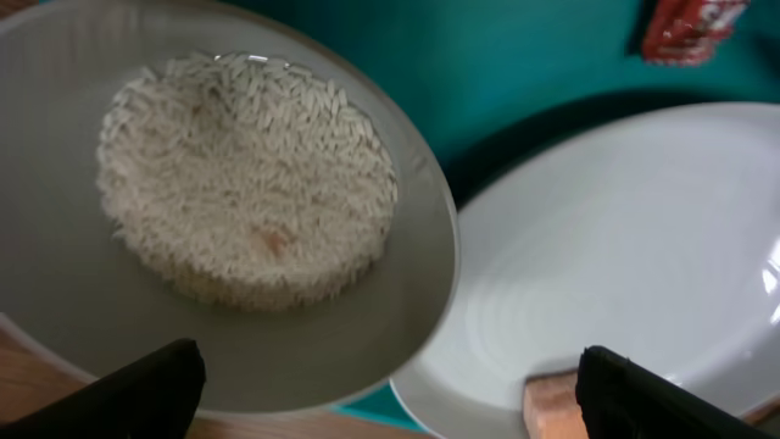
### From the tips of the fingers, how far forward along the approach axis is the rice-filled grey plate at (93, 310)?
about 3.1 cm

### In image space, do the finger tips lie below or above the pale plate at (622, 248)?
below

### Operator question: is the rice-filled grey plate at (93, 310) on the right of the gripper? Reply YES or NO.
NO

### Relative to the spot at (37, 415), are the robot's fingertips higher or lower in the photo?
higher

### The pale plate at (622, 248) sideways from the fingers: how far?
right 9.0 cm

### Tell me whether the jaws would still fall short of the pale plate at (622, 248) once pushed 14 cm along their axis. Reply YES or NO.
NO

